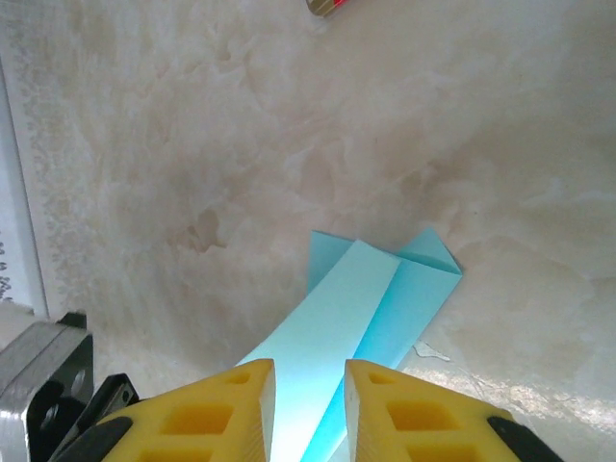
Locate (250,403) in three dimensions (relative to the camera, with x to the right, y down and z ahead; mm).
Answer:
(-10, 31, 68)

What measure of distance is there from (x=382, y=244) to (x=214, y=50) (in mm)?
154

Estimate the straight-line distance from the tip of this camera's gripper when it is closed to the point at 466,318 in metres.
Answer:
0.075

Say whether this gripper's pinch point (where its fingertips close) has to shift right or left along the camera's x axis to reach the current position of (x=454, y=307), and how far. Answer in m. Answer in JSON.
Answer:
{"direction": "right", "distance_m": 0.055}

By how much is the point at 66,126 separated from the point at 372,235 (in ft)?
1.375

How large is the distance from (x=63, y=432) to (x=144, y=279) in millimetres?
189

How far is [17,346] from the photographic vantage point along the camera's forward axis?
141mm

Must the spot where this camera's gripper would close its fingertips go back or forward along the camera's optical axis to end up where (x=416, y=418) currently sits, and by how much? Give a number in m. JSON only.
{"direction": "back", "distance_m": 0.021}

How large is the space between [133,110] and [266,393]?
293 mm

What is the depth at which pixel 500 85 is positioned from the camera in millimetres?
121

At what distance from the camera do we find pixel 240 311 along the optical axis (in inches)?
9.42

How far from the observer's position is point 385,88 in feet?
0.490

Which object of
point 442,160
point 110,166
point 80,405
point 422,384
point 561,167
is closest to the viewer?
point 422,384

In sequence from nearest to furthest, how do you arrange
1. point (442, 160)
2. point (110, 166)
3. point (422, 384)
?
point (422, 384), point (442, 160), point (110, 166)

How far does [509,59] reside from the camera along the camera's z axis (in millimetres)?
118

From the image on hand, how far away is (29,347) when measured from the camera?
0.141 meters

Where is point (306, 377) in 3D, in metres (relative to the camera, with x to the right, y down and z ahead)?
(-0.001, 0.054, 0.143)

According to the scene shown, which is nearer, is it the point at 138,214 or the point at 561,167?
the point at 561,167

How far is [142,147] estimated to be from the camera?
0.300m

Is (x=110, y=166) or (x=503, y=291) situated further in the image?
(x=110, y=166)

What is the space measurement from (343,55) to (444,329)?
120mm

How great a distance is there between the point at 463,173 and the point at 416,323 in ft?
0.204

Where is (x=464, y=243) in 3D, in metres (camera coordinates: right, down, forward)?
(0.057, 0.003, 0.137)

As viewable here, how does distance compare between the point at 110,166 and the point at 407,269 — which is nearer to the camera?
the point at 407,269

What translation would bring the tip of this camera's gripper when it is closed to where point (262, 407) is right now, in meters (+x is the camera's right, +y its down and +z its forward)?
(-0.009, -0.002, -0.020)

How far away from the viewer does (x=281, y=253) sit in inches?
8.05

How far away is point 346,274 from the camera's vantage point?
0.160 meters
